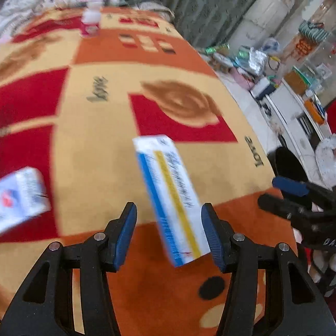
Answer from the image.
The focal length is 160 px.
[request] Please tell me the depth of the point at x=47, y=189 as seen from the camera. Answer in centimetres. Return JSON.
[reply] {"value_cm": 12.2}
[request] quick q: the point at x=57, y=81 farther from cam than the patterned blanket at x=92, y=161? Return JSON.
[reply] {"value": true}
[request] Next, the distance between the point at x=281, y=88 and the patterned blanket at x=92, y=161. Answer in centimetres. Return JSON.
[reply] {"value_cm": 191.0}
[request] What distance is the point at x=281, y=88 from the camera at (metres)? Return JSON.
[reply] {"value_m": 1.251}
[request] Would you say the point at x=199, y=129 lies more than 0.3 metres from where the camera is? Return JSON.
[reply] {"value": false}
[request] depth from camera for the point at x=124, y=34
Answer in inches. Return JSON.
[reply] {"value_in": 12.2}
